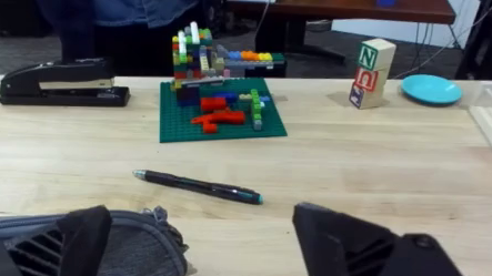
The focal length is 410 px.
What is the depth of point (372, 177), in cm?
44.5
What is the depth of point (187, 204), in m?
0.42
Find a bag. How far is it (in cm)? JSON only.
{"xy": [133, 271], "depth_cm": 28.8}
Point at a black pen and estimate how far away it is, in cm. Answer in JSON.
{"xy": [197, 187], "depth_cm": 42.9}
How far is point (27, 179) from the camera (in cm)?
45.3
